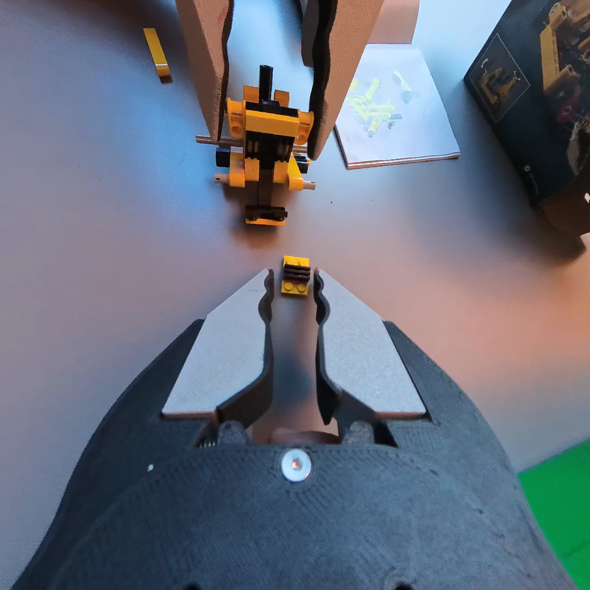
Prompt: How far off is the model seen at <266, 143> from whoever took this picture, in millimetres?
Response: Approximately 125 mm.

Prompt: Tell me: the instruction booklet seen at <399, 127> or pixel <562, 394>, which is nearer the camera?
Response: pixel <562, 394>

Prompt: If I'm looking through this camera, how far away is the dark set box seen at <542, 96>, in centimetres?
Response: 17.7 cm, roughly.

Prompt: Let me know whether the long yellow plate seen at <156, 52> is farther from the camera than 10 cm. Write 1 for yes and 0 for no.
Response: 1

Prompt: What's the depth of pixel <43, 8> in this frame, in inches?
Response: 6.9 in or so.

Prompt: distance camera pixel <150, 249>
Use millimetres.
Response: 148 mm, roughly.

